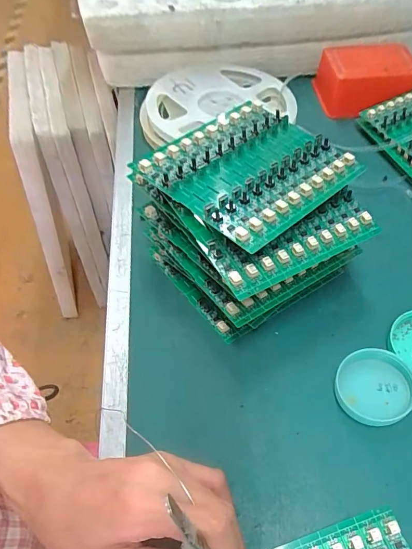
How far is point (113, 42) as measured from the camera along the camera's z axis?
0.58m

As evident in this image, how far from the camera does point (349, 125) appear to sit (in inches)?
21.24

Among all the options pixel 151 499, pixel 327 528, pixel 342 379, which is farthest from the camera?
pixel 342 379

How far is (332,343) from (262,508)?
0.15 meters

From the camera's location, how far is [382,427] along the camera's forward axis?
25.4 cm

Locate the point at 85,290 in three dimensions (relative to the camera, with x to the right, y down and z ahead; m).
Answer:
(-0.400, 0.096, 1.466)

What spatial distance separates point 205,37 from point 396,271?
393 mm

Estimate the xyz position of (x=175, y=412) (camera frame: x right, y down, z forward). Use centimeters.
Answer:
(-2.3, 10.9, 28.3)

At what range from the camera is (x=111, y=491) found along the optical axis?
0.19m

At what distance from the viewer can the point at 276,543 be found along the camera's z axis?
8.15 inches

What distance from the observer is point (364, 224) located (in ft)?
1.05

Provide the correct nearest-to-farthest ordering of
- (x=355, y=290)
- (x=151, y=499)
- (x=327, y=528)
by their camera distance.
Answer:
1. (x=151, y=499)
2. (x=327, y=528)
3. (x=355, y=290)

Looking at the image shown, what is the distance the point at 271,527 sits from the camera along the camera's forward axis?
0.21 metres

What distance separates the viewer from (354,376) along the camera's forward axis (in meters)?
0.28

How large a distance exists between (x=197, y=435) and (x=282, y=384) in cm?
7.9

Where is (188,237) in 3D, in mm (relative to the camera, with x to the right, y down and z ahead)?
(-10, -22, 345)

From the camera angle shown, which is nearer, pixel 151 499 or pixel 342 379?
pixel 151 499

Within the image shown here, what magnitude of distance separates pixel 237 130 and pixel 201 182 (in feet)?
0.24

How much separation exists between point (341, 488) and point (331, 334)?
134mm

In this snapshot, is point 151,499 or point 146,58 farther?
point 146,58

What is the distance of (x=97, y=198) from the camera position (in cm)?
109.3

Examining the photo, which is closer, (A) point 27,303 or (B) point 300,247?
(B) point 300,247

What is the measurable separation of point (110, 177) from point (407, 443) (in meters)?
0.93
